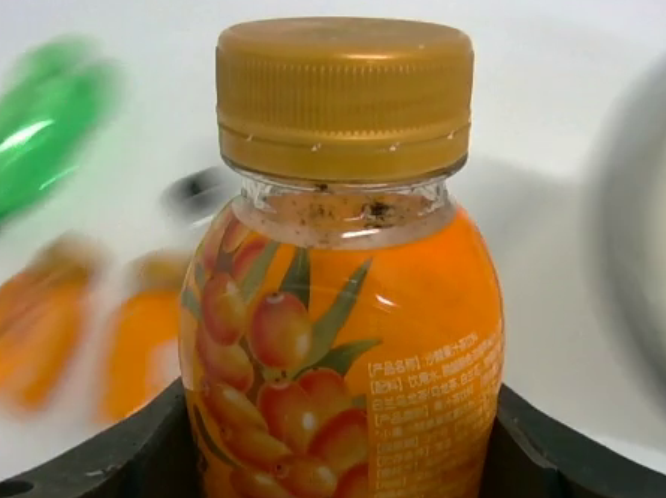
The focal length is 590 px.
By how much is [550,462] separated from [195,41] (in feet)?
1.587

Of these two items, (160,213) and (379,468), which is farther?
(160,213)

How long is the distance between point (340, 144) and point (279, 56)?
14 mm

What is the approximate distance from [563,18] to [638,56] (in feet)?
0.239

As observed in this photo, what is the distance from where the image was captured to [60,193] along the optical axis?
0.459m

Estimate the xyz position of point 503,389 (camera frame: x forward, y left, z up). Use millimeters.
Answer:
(116, -34, -28)

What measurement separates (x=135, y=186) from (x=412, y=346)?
1.372ft

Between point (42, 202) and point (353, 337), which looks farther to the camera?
point (42, 202)

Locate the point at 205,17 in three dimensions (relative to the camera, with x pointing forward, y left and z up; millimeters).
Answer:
(502, 106, 192)

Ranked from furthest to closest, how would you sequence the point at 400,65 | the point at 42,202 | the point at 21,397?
1. the point at 42,202
2. the point at 21,397
3. the point at 400,65

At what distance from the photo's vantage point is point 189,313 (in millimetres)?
97

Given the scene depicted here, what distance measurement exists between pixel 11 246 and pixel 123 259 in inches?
3.34

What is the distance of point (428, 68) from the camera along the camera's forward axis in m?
0.081

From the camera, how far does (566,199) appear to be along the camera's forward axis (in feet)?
1.572

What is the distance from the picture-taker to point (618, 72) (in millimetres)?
509

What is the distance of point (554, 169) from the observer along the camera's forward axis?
485mm

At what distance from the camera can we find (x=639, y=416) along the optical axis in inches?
17.32

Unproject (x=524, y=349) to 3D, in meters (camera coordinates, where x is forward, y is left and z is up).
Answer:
(0.447, -0.148, -0.078)

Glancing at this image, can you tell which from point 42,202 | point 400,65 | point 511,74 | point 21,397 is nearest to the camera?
point 400,65

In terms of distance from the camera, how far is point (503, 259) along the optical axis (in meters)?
0.461

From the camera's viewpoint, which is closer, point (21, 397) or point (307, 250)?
point (307, 250)

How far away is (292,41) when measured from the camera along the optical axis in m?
0.080
